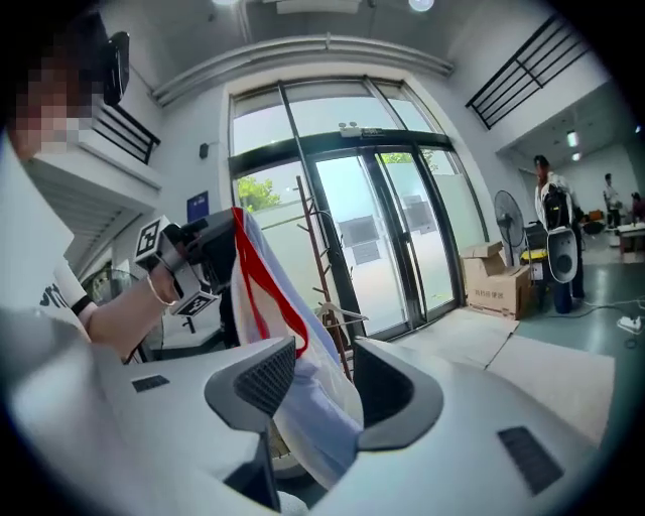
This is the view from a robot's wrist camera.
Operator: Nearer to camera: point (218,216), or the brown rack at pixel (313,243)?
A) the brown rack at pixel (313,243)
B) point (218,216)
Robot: B
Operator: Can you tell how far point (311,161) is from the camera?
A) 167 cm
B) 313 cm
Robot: A
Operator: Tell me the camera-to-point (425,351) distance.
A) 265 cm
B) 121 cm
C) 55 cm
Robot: B
